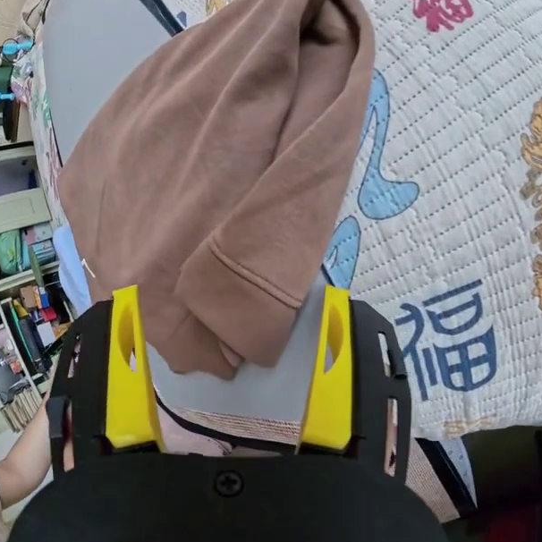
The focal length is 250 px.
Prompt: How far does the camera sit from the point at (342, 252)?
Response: Close to 24.3 centimetres.

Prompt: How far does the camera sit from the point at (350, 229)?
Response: Close to 23.5 centimetres.

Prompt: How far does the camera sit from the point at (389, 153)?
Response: Close to 20.4 centimetres.

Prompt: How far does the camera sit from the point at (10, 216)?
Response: Close to 202.9 centimetres.

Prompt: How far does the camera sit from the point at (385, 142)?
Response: Close to 20.3 centimetres.

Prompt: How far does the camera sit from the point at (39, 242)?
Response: Close to 242.1 centimetres.

